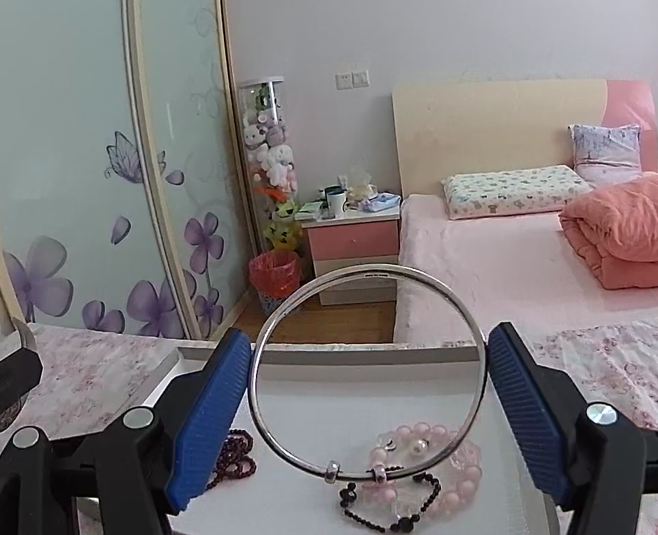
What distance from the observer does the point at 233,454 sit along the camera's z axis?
30.1cm

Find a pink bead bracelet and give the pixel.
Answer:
[457,476]

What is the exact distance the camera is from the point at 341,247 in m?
2.020

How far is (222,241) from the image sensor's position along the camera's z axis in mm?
2093

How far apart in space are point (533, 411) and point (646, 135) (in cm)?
241.1

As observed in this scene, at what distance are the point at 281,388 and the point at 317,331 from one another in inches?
61.78

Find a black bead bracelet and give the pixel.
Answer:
[391, 513]

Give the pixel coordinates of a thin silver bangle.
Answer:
(269, 435)

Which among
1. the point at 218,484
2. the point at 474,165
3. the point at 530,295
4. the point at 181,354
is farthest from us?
the point at 474,165

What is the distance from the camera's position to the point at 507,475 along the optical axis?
24.2 centimetres

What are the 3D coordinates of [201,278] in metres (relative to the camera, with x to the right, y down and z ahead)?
(-0.582, 0.059, 1.861)

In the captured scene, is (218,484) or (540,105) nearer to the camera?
(218,484)

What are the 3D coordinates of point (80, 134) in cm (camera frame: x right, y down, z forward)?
(-82.4, -40.7, 115.6)

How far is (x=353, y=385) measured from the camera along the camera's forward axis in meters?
0.370

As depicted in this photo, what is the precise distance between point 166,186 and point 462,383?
1.549 meters

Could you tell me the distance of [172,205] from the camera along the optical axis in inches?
65.33

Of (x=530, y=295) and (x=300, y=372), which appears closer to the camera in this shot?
(x=300, y=372)

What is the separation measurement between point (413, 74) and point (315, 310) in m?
1.318

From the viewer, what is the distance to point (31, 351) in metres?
0.153

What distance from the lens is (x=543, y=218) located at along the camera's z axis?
1534 mm
